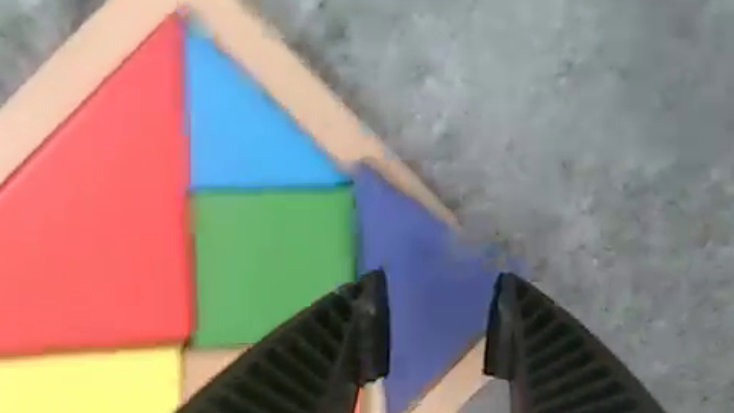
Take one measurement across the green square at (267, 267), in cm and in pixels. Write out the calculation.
True span ≈ 3.5 cm
Opposite edges: (195, 269), (354, 265)
Span in the image = √((354 - 195)² + (269 - 265)²) = 159 px
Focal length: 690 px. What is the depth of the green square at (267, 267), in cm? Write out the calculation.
Distance from the camera = focal length × true span / span in the image = 690 × 3.5 / 159 = 15.2 cm
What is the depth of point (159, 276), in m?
0.151
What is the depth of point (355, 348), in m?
0.112
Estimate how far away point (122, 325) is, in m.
0.151
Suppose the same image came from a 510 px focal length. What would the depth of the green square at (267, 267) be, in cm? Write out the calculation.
Distance from the camera = focal length × true span / span in the image = 510 × 3.5 / 159 = 11.2 cm
